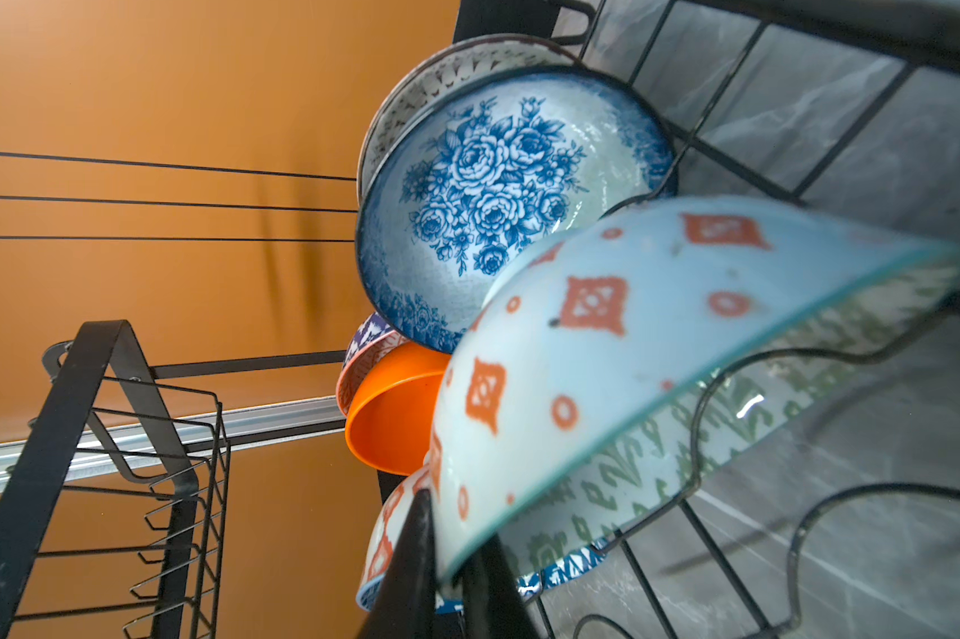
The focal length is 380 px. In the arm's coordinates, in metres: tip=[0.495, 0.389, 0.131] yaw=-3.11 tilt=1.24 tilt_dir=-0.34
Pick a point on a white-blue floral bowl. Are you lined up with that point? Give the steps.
White-blue floral bowl: at (515, 159)
Going straight down, the gripper lands at: (707, 438)
Error right in the picture: about -0.070 m
Error up in the picture: about 0.097 m
Picture right, in the arm's axes = (cos(yaw), sin(yaw)) = (cos(-3.11), sin(-3.11)) = (-1.000, -0.032)
Picture up, in the arm's axes = (-sin(yaw), cos(yaw)) = (0.032, -1.000)
Move = error right * picture right + error up * picture up = -0.070 * (-1.000, -0.032) + 0.097 * (0.032, -1.000) = (0.073, -0.095) m
Goal = tip + move = (0.495, 0.389) + (0.073, -0.095) = (0.568, 0.294) m
Distance to move = sqrt(0.073^2 + (-0.095)^2) = 0.120 m
Lined up (within 0.02 m)? 0.120 >= 0.02, so no
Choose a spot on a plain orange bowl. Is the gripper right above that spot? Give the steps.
Plain orange bowl: at (387, 429)
Going straight down, the gripper lands at: (707, 438)
Error right in the picture: about -0.145 m
Error up in the picture: about -0.046 m, after correcting for the viewing angle (in raw pixels, the point is above the landing spot)
Picture right, in the arm's axes = (cos(yaw), sin(yaw)) = (cos(-3.11), sin(-3.11)) = (-1.000, -0.032)
Picture up, in the arm's axes = (-sin(yaw), cos(yaw)) = (0.032, -1.000)
Move = error right * picture right + error up * picture up = -0.145 * (-1.000, -0.032) + (-0.046) * (0.032, -1.000) = (0.144, 0.051) m
Goal = tip + move = (0.495, 0.389) + (0.144, 0.051) = (0.639, 0.440) m
Distance to move = sqrt(0.144^2 + 0.051^2) = 0.153 m
Lined up (within 0.02 m)? 0.153 >= 0.02, so no
